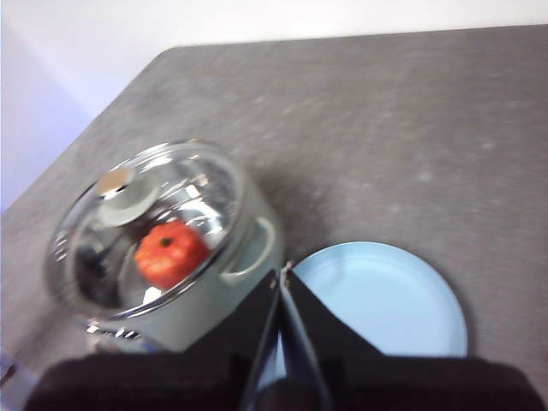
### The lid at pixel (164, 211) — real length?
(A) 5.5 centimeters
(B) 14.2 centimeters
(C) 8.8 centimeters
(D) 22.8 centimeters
D

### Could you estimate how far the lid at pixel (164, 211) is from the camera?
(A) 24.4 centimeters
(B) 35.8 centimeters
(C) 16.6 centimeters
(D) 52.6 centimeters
D

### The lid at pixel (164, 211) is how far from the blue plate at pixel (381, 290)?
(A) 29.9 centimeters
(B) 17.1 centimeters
A

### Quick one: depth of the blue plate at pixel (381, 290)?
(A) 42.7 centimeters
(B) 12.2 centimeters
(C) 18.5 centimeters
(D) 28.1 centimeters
A

